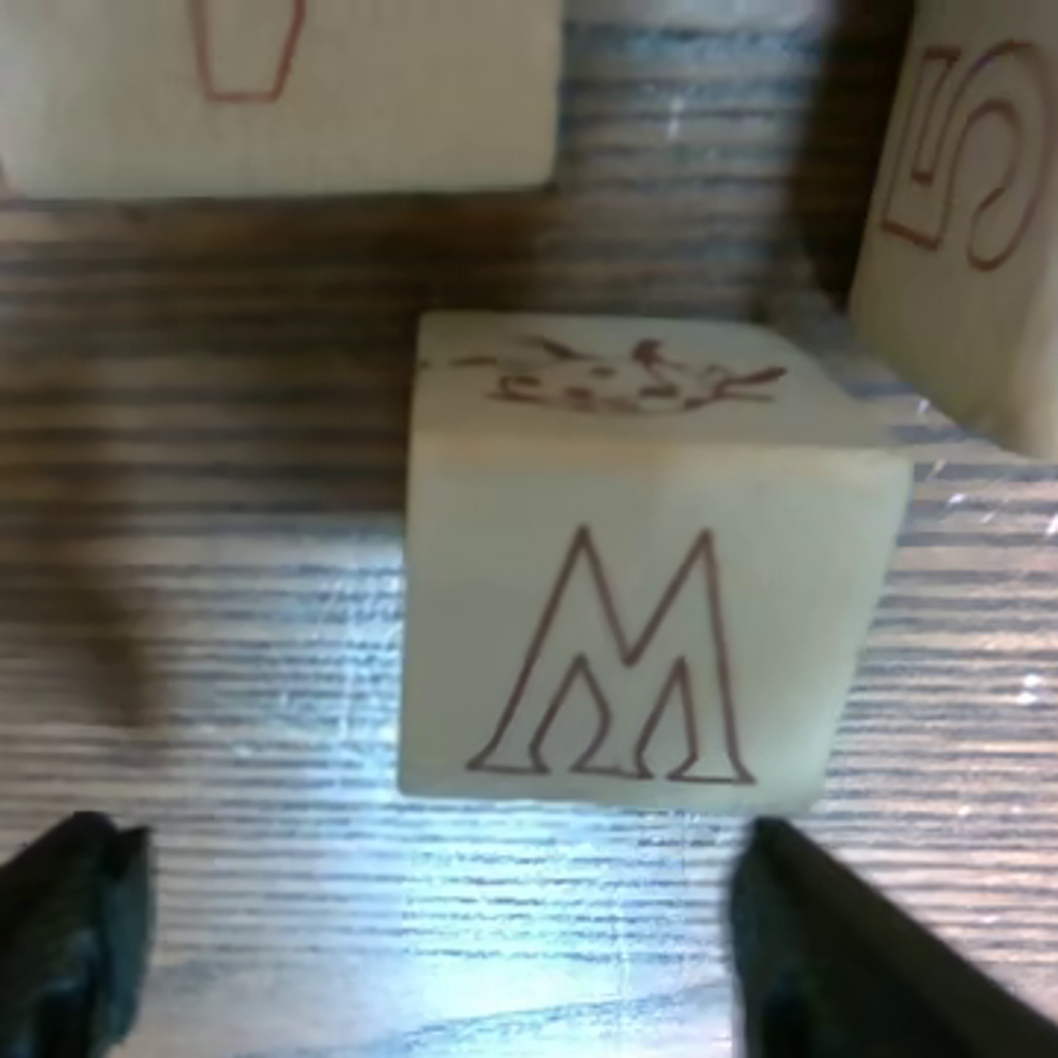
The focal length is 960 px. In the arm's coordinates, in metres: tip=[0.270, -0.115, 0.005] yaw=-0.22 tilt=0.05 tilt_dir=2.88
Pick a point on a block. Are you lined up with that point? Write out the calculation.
Block: pixel (659, 486)
Going straight down, the gripper lands at: (405, 772)
Gap right in the image ≈ 0.017 m
Gap up in the image ≈ 0.049 m
Image right, in the arm's axes = (cos(yaw), sin(yaw)) = (cos(-0.22), sin(-0.22)) = (0.976, -0.218)
Image up, in the arm's axes = (-sin(yaw), cos(yaw)) = (0.218, 0.976)
Move = gap right * image right + gap up * image up = 0.017 * (0.976, -0.218) + 0.049 * (0.218, 0.976) = (0.027, 0.044) m
Target = tip + move = (0.270, -0.115) + (0.027, 0.044) = (0.297, -0.071) m
Length of the move = sqrt(0.027^2 + 0.044^2) = 0.052 m
Lined up (within 0.02 m)? 0.052 >= 0.02, so no
